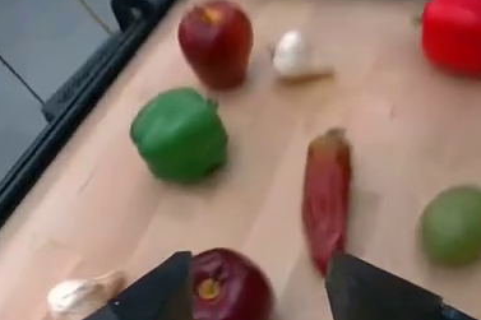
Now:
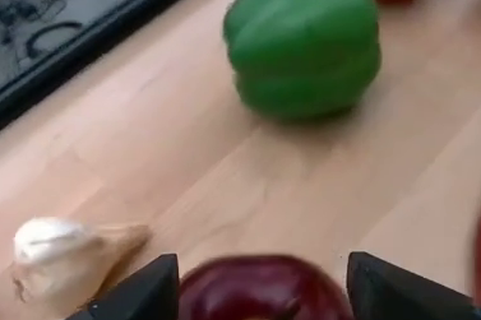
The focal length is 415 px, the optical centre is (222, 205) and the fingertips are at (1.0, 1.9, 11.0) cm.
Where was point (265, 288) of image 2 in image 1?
[207, 265]
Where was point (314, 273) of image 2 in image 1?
[230, 252]
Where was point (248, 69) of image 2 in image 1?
[154, 159]
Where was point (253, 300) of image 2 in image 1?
[204, 272]
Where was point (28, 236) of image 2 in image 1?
[59, 294]
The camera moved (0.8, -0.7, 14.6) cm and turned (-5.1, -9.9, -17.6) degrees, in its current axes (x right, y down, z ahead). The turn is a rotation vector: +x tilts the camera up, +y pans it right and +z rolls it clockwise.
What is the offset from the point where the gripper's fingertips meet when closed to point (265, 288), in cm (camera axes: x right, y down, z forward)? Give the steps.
Match in image 1: (207, 265)
Lens distortion: small
Corrected for the turn = (207, 265) rotated by (5.1, 9.9, 17.6) degrees = (266, 232)
Shift in y = 232 - 288 = -56 px
Pixels from centre = 232 - 205 = 27 px
Depth = (focal length * move down - pixels from centre * move ahead) / shift = (415 * (-0.7) - 27 * 14.6) / (-56) = (-290.5 - 394.2) / (-56) = -684.7 / (-56) = 12.2 cm
Right of the camera = (x - centre x) * depth / focal length = (265 - 222) * 12.2 / 415 = 1.3 cm
Down from the camera = (y - centre y) * depth / focal length = (288 - 205) * 12.2 / 415 = 2.4 cm
Offset = (right, down, depth) - fingertips = (1.3, 2.4, 12.2) - (1.0, 1.9, 11.0) = (0.3, 0.5, 1.2) cm
Between the fingers? maybe
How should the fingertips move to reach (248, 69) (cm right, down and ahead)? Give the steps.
Match in image 1: (154, 159)
Lens distortion: small
Corrected for the turn = (154, 159) rotated by (5.1, 9.9, 17.6) degrees = (248, 115)
Shift in y = 115 - 69 = 46 px
Pixels from centre = 115 - 205 = -90 px
Depth = (focal length * move down - pixels from centre * move ahead) / shift = (415 * (-0.7) - (-90) * 14.6) / 46 = (-290.5 - (-1314)) / 46 = 1023.5 / 46 = 22.2 cm
Right of the camera = (x - centre x) * depth / focal length = (248 - 222) * 22.2 / 415 = 1.4 cm
Down from the camera = (y - centre y) * depth / focal length = (69 - 205) * 22.2 / 415 = -7.3 cm
Offset = (right, down, depth) - fingertips = (1.4, -7.3, 22.2) - (1.0, 1.9, 11.0) = (0.4, -9.2, 11.2) cm
Between the fingers? no
